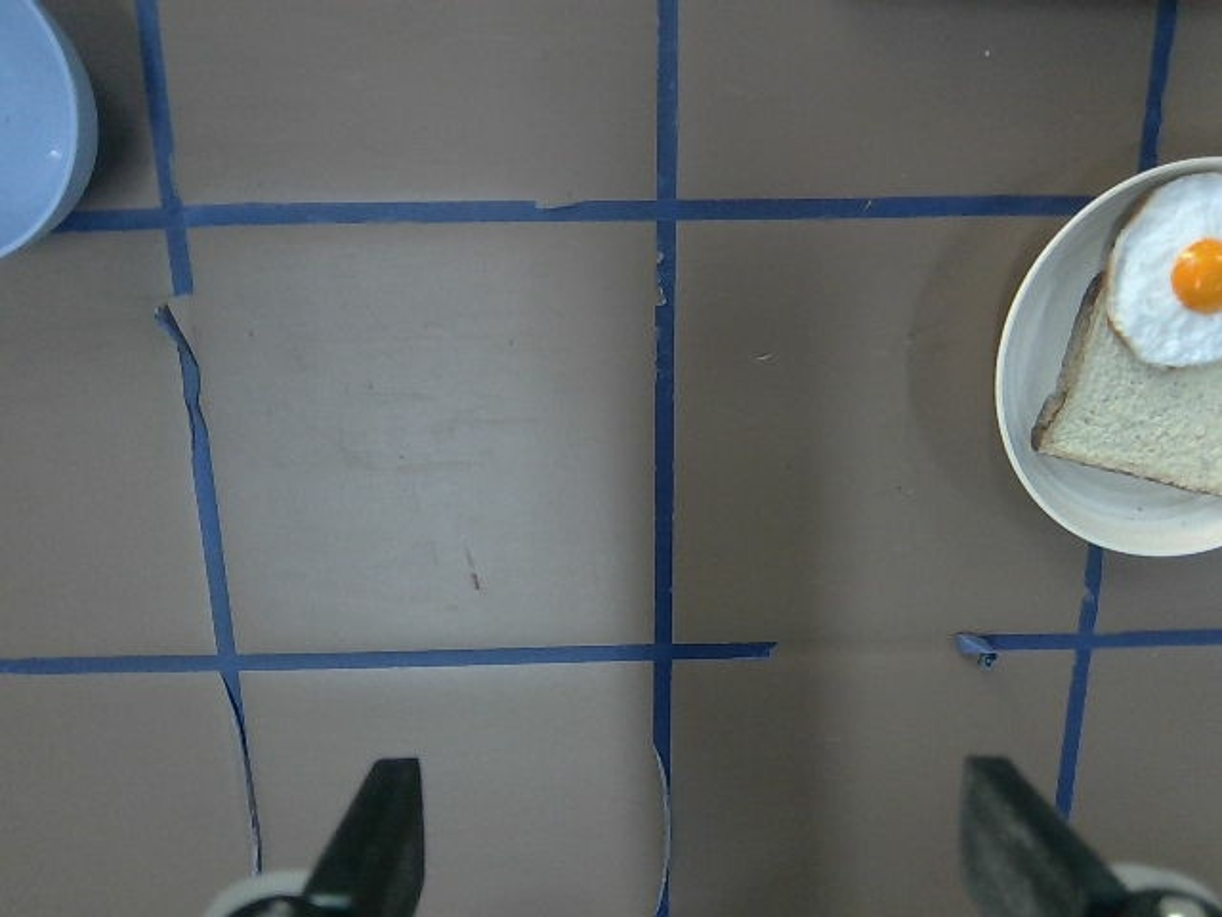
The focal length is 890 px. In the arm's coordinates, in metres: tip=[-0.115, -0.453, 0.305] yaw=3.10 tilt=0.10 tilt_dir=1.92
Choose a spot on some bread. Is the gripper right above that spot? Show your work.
Bread: at (1127, 415)
Going straight down, the gripper lands at: (621, 451)
Offset right in the picture ≈ 0.258 m
Offset up in the picture ≈ 0.017 m
Picture right, in the arm's axes = (cos(yaw), sin(yaw)) = (cos(3.10), sin(3.10)) = (-0.999, 0.042)
Picture up, in the arm's axes = (-sin(yaw), cos(yaw)) = (-0.042, -0.999)
Move = offset right × picture right + offset up × picture up = 0.258 × (-0.999, 0.042) + 0.017 × (-0.042, -0.999) = (-0.258, -0.006) m
Target = tip + move = (-0.115, -0.453) + (-0.258, -0.006) = (-0.373, -0.459) m
Distance to move = √((-0.258)² + (-0.006)²) = 0.258 m
Lined up (within 0.02 m)? 0.258 ≥ 0.02, so no
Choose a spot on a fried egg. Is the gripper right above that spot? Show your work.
Fried egg: at (1165, 268)
Going straight down, the gripper lands at: (621, 451)
Offset right in the picture ≈ 0.262 m
Offset up in the picture ≈ 0.090 m
Picture right, in the arm's axes = (cos(yaw), sin(yaw)) = (cos(3.10), sin(3.10)) = (-0.999, 0.042)
Picture up, in the arm's axes = (-sin(yaw), cos(yaw)) = (-0.042, -0.999)
Move = offset right × picture right + offset up × picture up = 0.262 × (-0.999, 0.042) + 0.090 × (-0.042, -0.999) = (-0.266, -0.079) m
Target = tip + move = (-0.115, -0.453) + (-0.266, -0.079) = (-0.381, -0.532) m
Distance to move = √((-0.266)² + (-0.079)²) = 0.277 m
Lined up (within 0.02 m)? 0.277 ≥ 0.02, so no
